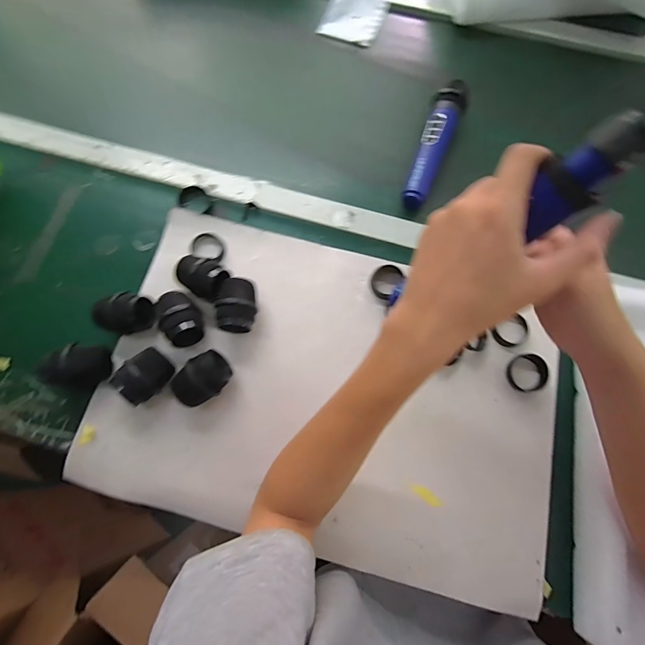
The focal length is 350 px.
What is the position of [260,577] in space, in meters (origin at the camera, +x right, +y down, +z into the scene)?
(-0.041, 0.171, 0.240)

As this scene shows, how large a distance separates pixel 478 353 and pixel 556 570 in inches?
9.03

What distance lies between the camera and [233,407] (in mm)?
398

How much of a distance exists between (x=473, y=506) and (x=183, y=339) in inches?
14.36

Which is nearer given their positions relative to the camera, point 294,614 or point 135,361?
point 294,614

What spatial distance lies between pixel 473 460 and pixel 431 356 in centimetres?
22.9

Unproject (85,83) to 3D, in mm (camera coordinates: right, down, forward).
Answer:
(-447, -452, 654)

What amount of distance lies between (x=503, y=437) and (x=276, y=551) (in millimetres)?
273

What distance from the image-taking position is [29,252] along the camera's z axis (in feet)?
1.483

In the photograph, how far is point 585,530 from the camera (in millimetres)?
357

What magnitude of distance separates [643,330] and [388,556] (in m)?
0.412

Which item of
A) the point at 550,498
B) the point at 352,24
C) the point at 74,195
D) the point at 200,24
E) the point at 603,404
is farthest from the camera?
the point at 200,24

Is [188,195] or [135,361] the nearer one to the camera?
[135,361]

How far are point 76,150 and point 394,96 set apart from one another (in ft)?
1.584

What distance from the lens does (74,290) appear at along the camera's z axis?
17.17 inches

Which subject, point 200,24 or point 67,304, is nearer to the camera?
point 67,304

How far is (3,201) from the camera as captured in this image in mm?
473

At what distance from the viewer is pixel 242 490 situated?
374 mm

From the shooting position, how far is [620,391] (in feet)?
0.904

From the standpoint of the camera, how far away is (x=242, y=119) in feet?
1.953

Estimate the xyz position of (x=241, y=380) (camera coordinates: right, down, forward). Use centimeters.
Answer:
(-9.3, 6.7, 40.4)

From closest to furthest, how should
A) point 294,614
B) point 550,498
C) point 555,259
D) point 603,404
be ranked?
point 555,259
point 294,614
point 603,404
point 550,498

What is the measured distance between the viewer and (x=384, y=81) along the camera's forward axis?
0.554 meters
